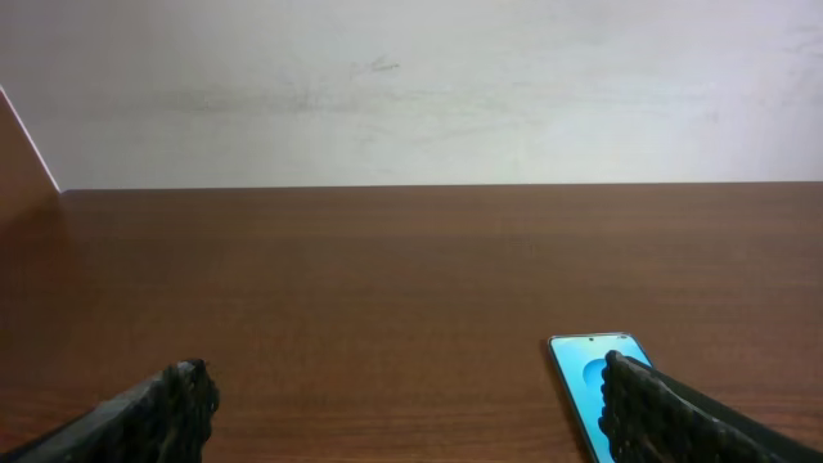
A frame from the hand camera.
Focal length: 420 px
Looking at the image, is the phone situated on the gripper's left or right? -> Right.
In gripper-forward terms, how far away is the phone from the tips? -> 17.7 centimetres.
